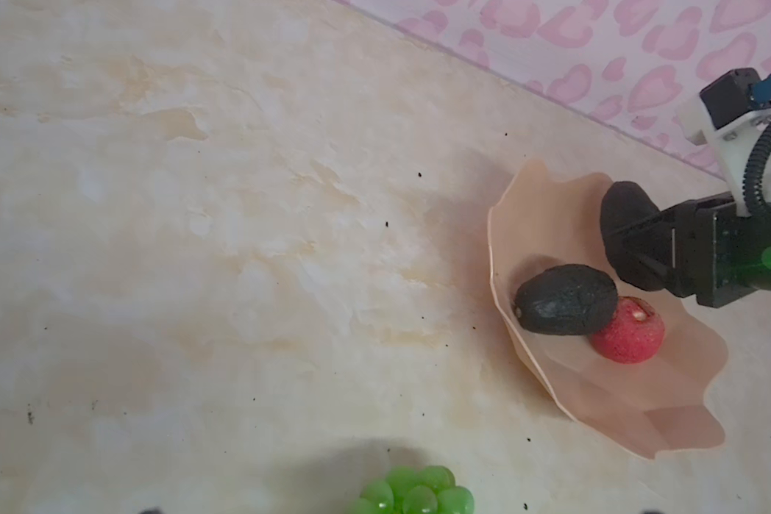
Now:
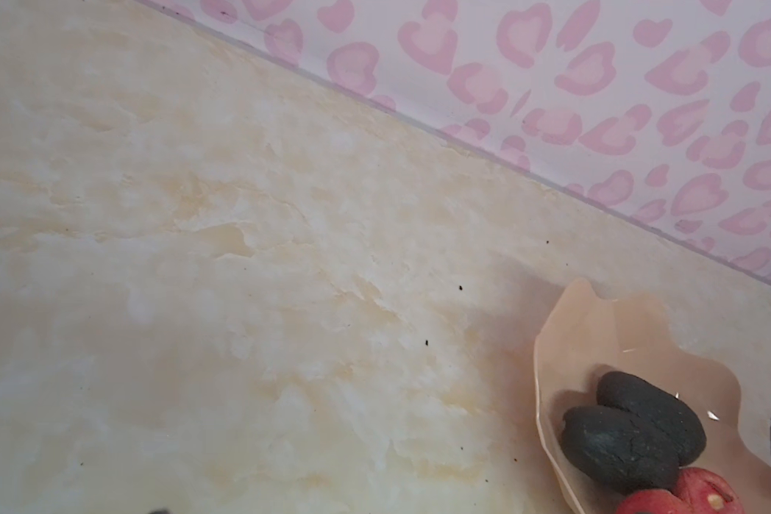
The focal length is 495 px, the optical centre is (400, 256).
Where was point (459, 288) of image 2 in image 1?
[418, 175]
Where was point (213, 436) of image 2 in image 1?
[177, 304]
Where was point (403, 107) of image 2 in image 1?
[357, 0]
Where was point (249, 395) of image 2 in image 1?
[211, 268]
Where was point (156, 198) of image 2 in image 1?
[98, 81]
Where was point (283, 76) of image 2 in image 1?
out of view
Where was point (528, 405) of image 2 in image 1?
[484, 276]
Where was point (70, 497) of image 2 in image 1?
[37, 357]
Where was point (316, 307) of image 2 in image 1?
[274, 189]
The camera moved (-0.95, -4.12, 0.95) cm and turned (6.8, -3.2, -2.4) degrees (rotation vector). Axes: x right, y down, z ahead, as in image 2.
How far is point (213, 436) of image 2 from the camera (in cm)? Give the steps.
In image 1: (177, 304)
Lens distortion: small, but non-square pixels can throw off triangulation
Depth ≈ 29.1 cm
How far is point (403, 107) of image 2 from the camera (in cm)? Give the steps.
In image 1: (357, 0)
Lens distortion: small, but non-square pixels can throw off triangulation
Depth ≈ 58.5 cm
